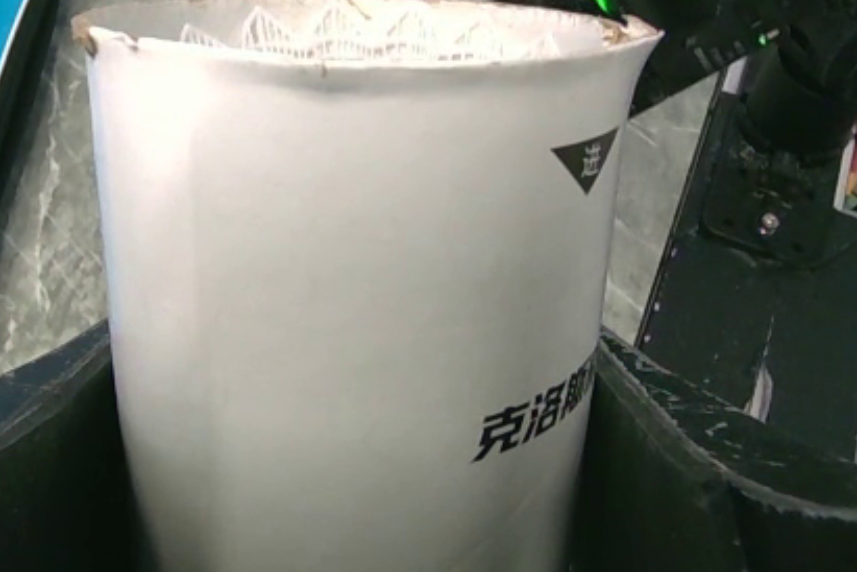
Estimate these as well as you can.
the white cardboard tube z-depth ... 0.072 meters.
